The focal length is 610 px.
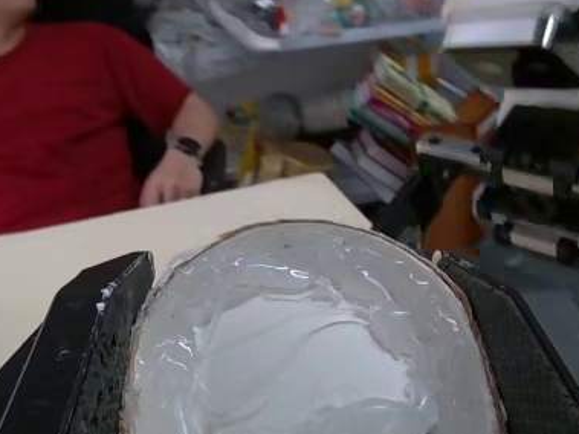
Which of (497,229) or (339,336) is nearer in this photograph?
(339,336)

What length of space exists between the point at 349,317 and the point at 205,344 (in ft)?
0.067

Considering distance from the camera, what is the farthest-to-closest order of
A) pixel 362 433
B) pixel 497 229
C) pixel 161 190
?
pixel 161 190
pixel 497 229
pixel 362 433

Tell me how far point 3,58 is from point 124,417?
968mm

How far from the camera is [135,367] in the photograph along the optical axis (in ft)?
0.249

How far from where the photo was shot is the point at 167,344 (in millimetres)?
79

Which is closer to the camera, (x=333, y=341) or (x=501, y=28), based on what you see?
(x=333, y=341)

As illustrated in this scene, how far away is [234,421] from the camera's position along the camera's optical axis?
74mm

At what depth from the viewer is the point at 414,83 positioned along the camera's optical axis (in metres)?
1.273

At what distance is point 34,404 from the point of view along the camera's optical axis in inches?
2.48

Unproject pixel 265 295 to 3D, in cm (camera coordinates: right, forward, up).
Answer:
(-0.4, 8.7, -1.1)

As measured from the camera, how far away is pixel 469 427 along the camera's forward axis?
0.073 m

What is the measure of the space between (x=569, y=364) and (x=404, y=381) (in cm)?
1.9

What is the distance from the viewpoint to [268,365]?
0.079 m

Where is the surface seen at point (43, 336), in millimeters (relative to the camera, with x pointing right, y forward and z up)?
(-31, 73, -15)

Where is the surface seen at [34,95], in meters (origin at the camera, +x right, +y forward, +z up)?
(-0.397, 0.907, 0.190)

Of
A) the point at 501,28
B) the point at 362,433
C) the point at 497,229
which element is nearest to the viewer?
the point at 362,433

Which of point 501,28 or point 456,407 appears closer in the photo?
point 456,407

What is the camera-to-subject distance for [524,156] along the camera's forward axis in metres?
0.234

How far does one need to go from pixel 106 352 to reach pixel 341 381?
31 millimetres

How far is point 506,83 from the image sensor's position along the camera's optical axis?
22.8cm

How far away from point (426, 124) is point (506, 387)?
1.204 meters
